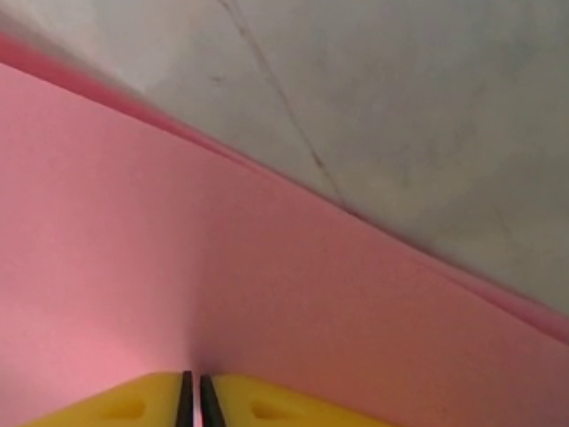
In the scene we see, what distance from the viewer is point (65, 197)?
0.09m

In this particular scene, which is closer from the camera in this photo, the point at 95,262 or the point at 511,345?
the point at 511,345

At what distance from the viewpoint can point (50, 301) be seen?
0.341 feet

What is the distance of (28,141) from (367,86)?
0.05 meters

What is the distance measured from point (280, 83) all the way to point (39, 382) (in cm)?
8.0

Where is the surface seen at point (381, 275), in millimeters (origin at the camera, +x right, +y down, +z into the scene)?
(9, 6, 68)

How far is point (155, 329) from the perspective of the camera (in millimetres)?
92

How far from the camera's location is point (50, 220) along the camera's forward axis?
0.09 m

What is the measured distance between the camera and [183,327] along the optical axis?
89 mm

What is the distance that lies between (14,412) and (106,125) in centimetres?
7.9

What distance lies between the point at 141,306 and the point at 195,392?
1.4 cm

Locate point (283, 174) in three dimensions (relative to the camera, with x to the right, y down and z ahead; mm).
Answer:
(0, -4, 71)

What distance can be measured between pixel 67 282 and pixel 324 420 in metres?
0.04

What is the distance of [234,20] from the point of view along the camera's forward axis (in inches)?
2.55

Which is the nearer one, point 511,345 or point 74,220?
point 511,345

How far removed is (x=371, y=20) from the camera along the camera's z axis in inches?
2.27

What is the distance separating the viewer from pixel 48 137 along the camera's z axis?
0.08 meters

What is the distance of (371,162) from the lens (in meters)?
0.06

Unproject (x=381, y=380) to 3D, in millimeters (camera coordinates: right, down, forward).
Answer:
(10, 17, 75)

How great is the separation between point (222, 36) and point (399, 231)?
25mm

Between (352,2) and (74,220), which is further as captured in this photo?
(74,220)
